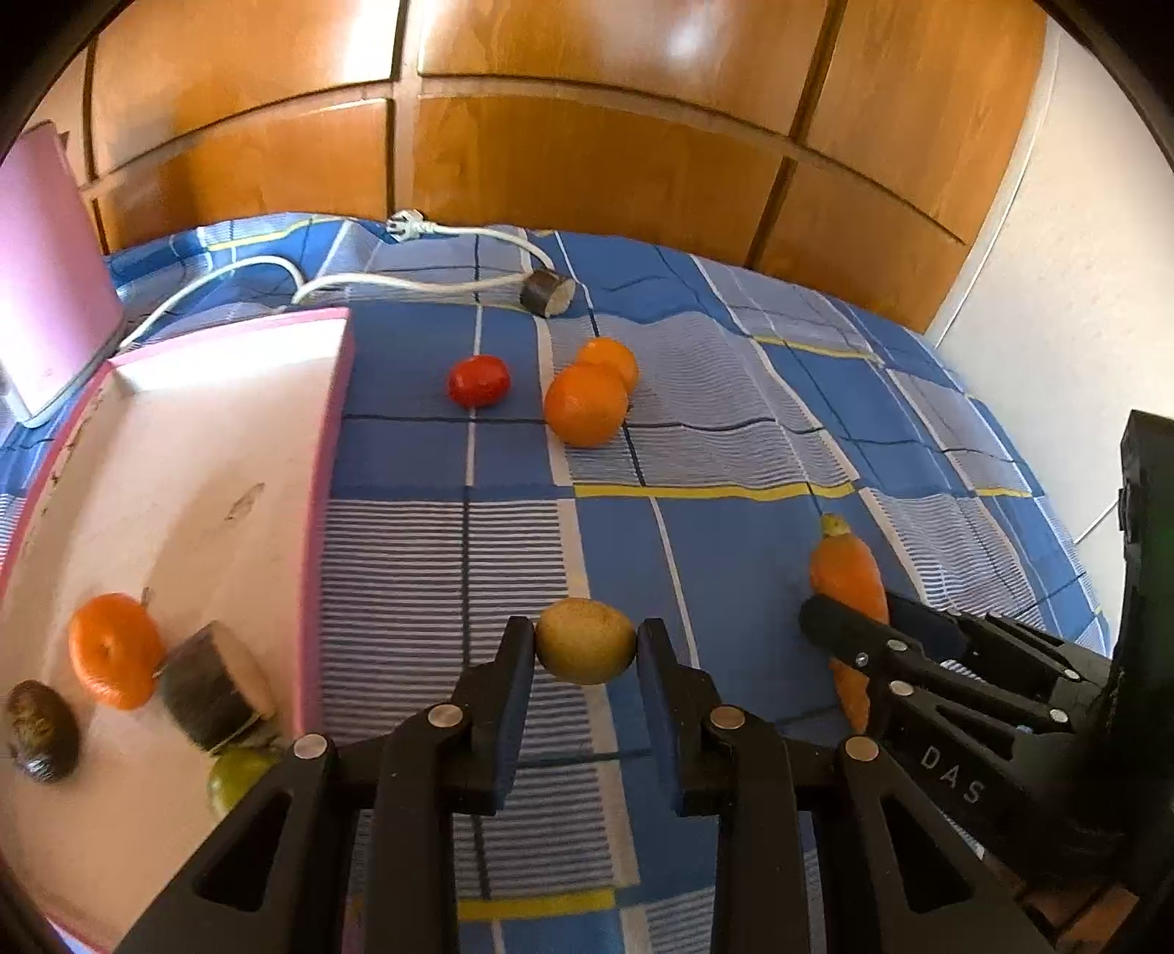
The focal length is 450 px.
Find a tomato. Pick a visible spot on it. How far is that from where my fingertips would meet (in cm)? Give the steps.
Where the fingertips would meet: pixel (582, 628), depth: about 13.1 cm
Tomato: pixel (478, 382), depth: about 20.4 cm
Forward = object depth - fingertip depth = 20.4 - 13.1 = 7.3 cm
Right of the fingertips: about -4.9 cm
Down from the fingertips: about -9.6 cm
Distance = sqrt(forward^2 + right^2 + down^2) = sqrt(7.3^2 + (-4.9)^2 + (-9.6)^2) = 13.0 cm
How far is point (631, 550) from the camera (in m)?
0.179
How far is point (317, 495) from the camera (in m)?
0.141
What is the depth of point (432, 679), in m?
0.133
